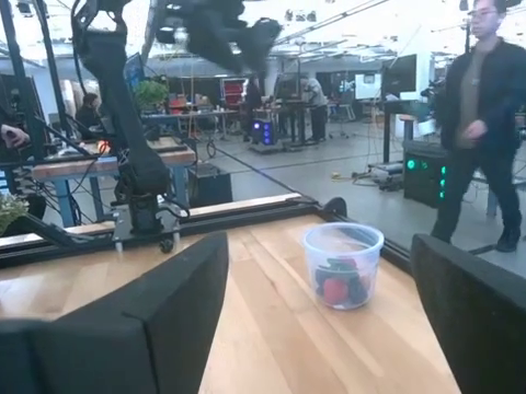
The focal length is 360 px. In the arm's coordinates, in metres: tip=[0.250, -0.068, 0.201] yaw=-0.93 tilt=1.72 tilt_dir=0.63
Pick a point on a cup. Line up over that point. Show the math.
Cup: pixel (344, 264)
Spot straight below the gripper: below the picture
Error right in the picture ≈ 0.051 m
Error up in the picture ≈ 0.289 m
Picture right, in the arm's axes = (cos(yaw), sin(yaw)) = (cos(-0.93), sin(-0.93)) = (0.598, -0.802)
Picture up, in the arm's axes = (-sin(yaw), cos(yaw)) = (0.802, 0.598)
Move = error right * picture right + error up * picture up = 0.051 * (0.598, -0.802) + 0.289 * (0.802, 0.598) = (0.262, 0.132) m
New position = tip + move = (0.250, -0.068) + (0.262, 0.132) = (0.512, 0.064) m
Length of the move = sqrt(0.262^2 + 0.132^2) = 0.293 m
Lined up already (within 0.02 m)? 0.293 >= 0.02, so no
